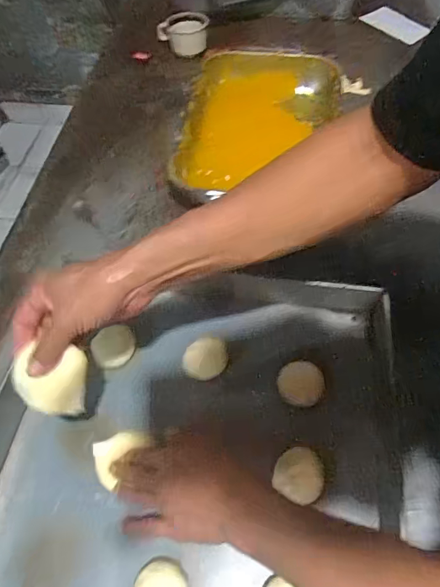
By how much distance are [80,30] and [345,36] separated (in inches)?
48.07

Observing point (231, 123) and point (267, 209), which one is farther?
point (231, 123)

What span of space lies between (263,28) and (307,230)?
35.79 inches

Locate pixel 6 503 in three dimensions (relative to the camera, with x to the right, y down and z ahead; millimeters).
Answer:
(-241, 237, 484)

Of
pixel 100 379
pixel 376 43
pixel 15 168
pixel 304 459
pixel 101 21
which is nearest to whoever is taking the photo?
pixel 304 459

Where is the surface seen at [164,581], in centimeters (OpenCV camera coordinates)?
(-5.4, 28.4, 41.9)

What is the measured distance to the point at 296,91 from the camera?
0.828 metres

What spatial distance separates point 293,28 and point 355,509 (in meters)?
1.069

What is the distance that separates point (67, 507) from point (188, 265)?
33.4cm

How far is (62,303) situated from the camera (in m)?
0.359

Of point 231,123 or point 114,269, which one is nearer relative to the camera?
point 114,269

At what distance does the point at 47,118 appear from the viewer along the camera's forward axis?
1.997 metres

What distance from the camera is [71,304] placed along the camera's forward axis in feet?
1.177

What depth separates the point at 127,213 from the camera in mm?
707

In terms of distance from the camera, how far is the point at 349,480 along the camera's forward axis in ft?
1.596

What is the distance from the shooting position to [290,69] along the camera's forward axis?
2.711 ft

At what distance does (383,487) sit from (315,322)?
0.218 meters

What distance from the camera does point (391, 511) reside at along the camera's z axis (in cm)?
45.7

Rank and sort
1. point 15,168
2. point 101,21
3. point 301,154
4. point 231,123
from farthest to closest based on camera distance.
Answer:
point 15,168 > point 101,21 > point 231,123 > point 301,154

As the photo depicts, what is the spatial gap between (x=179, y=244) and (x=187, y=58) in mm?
737

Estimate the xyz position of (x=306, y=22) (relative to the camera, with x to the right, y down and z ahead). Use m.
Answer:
(0.217, -0.675, 1.015)

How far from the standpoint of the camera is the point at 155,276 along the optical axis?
36.4 centimetres
